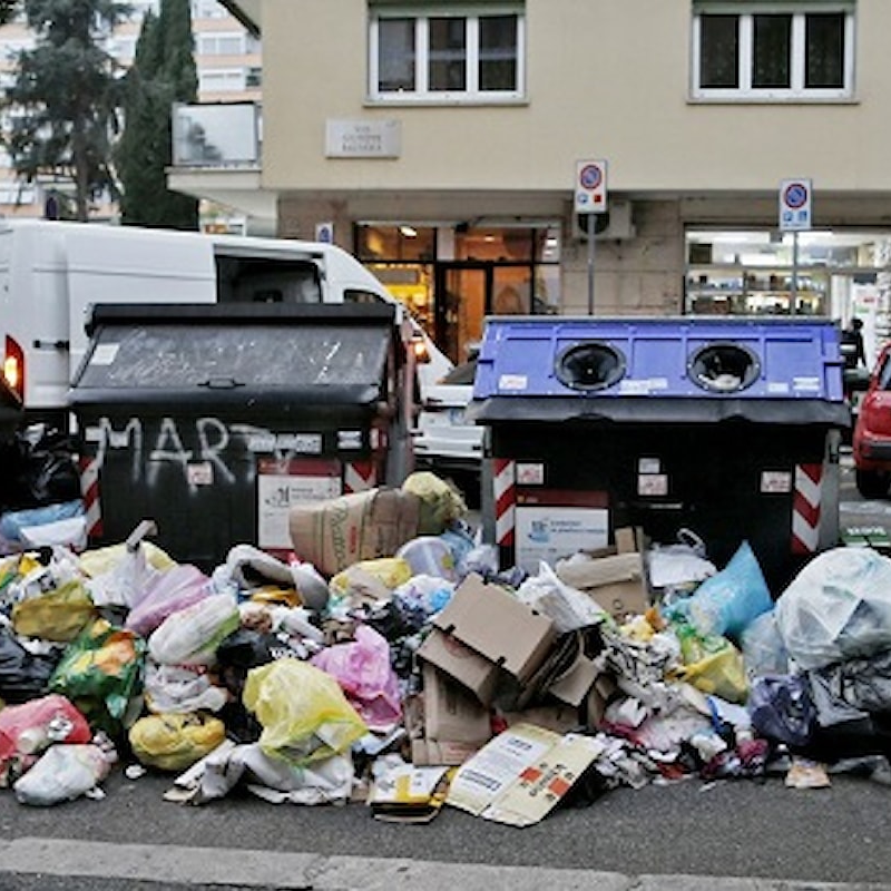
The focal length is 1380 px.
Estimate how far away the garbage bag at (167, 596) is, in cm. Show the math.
Edge pixels: (125, 626), (203, 573)
Real size ≈ 37.3 cm
Apparent size = √((203 - 125)² + (626 - 573)²) = 94 px
Distance from the camera = focal length × real size / apparent size = 1380 × 37.3 / 94 = 547.6 cm
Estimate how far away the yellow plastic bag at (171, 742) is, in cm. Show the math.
Edge pixels: (127, 737), (226, 737)
Real size ≈ 34.0 cm
Apparent size = 226 - 127 = 99 px
Distance from the camera = focal length × real size / apparent size = 1380 × 34.0 / 99 = 473.9 cm
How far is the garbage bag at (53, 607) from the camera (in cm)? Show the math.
Edge pixels: (14, 630), (92, 601)
Real size ≈ 33.2 cm
Apparent size = √((92 - 14)² + (630 - 601)²) = 83 px
Distance from the camera = focal length × real size / apparent size = 1380 × 33.2 / 83 = 552.0 cm
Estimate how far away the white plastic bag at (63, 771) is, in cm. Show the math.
Edge pixels: (13, 786), (113, 760)
Real size ≈ 34.3 cm
Apparent size = √((113 - 13)² + (786 - 760)²) = 103 px
Distance from the camera = focal length × real size / apparent size = 1380 × 34.3 / 103 = 459.6 cm
